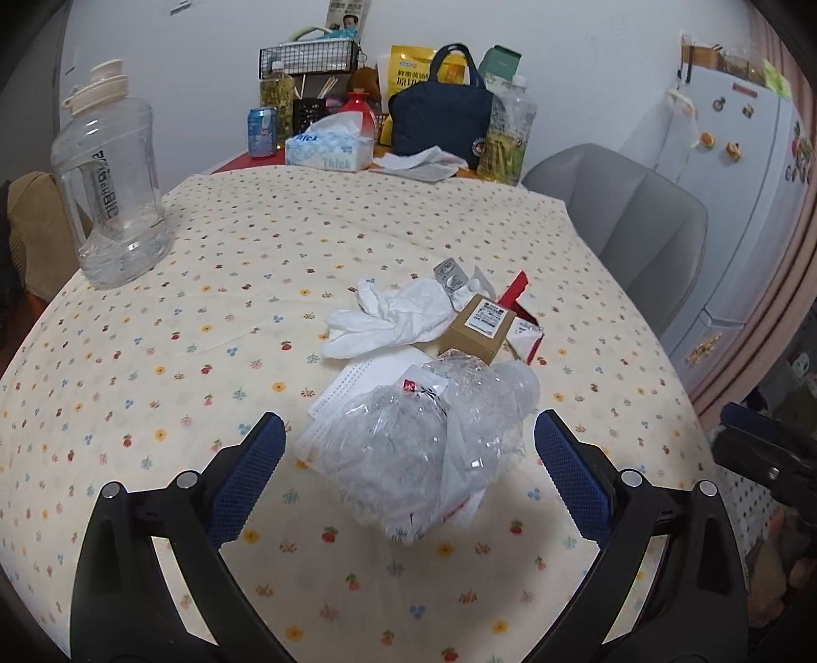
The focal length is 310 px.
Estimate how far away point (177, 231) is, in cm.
28.8
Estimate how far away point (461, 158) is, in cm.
57.8
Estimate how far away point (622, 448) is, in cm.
16.2
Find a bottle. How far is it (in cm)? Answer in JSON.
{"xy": [514, 109], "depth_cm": 44.6}
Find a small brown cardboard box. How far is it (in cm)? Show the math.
Location: (478, 332)
Edges: (454, 320), (500, 345)
Apparent size = √((500 - 454)² + (345 - 320)²) = 52 px
True size ≈ 3.2 cm
Distance from the camera = focal length × true size / apparent size = 310 × 3.2 / 52 = 19.1 cm
